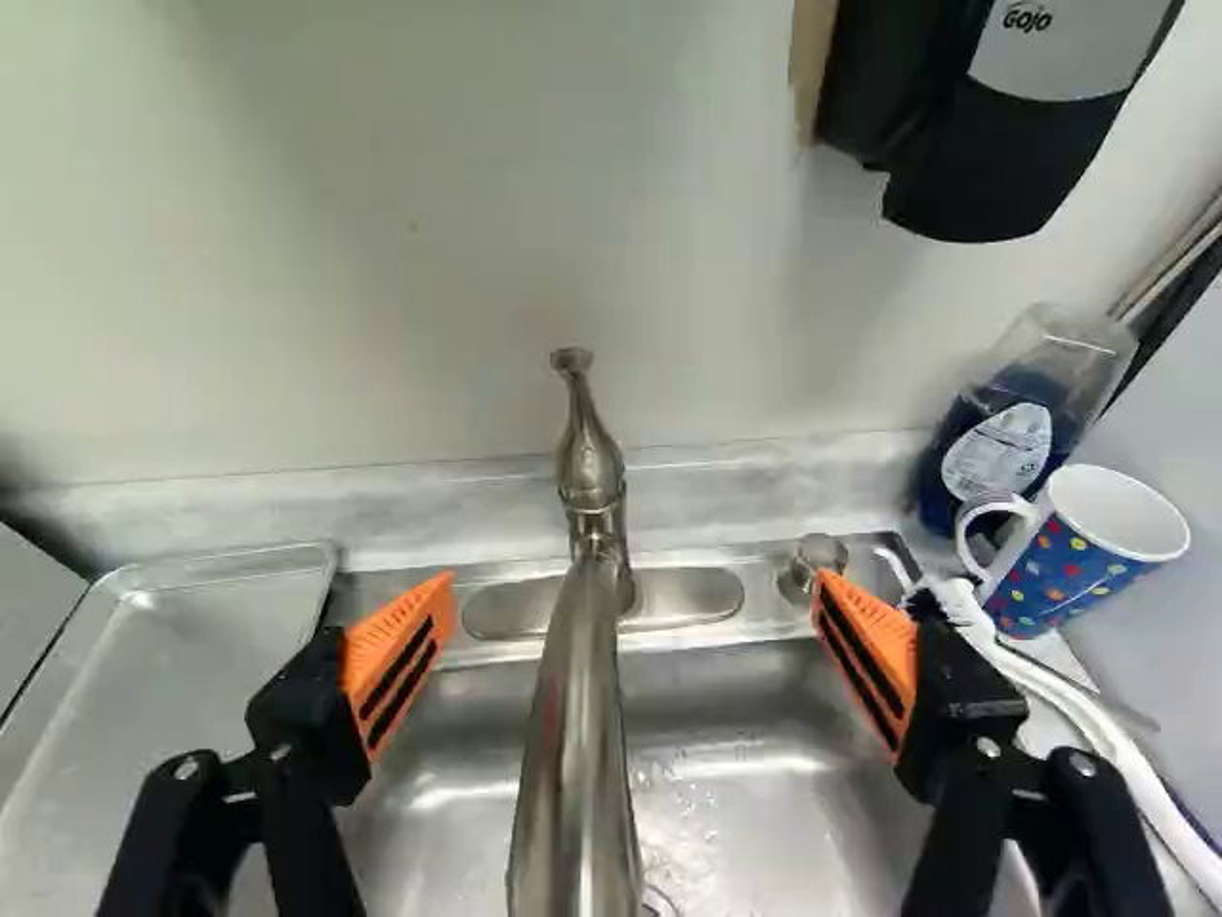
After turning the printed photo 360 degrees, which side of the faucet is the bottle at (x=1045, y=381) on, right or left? Right.
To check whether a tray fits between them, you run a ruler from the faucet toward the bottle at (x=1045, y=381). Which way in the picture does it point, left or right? Right.
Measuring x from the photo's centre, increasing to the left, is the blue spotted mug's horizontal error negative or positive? Negative.
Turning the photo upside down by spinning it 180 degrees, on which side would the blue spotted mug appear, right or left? Left.
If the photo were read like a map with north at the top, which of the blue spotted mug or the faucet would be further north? The blue spotted mug.
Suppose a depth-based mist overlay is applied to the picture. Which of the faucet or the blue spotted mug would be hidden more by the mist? The blue spotted mug.
